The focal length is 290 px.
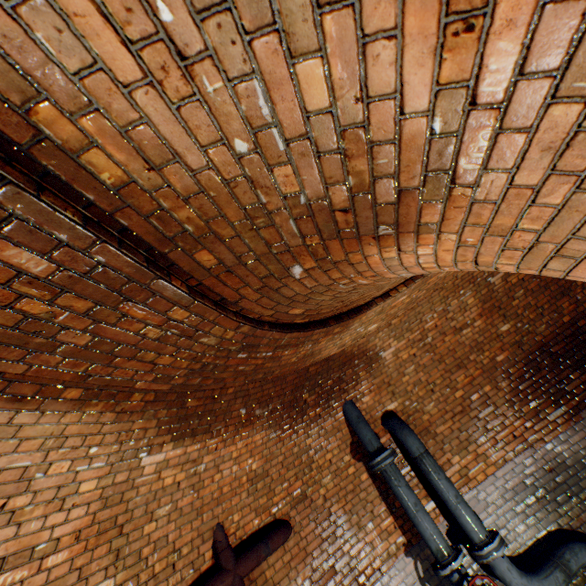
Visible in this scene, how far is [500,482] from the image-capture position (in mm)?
4523

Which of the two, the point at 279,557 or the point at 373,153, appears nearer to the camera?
the point at 373,153

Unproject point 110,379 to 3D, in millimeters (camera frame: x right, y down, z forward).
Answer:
(-1106, 524, 1773)

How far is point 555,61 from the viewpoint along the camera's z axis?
2.27 feet

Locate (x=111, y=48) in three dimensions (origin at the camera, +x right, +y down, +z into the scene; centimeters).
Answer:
(-46, -62, 74)

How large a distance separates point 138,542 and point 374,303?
3.22 meters

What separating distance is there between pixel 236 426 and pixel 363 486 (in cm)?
251

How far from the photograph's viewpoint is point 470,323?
4.93 metres

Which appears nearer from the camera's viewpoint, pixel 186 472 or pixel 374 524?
pixel 186 472

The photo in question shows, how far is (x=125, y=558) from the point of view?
2.52 m

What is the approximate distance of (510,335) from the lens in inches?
197

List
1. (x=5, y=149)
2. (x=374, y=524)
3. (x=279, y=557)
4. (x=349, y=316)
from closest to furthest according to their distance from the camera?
(x=5, y=149) < (x=349, y=316) < (x=279, y=557) < (x=374, y=524)

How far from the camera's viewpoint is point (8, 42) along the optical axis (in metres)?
0.69

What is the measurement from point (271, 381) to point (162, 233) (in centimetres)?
264

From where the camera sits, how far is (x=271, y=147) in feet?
3.38

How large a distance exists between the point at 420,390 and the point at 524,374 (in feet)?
5.71

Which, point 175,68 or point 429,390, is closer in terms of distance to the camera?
point 175,68

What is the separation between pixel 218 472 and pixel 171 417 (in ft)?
4.03

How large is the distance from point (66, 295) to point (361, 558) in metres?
5.05

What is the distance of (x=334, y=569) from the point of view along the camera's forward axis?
12.9 feet

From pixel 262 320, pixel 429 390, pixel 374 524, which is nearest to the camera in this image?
pixel 262 320

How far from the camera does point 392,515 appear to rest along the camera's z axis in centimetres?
443

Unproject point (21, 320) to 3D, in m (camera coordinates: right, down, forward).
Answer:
(-1.09, 0.11, 1.18)
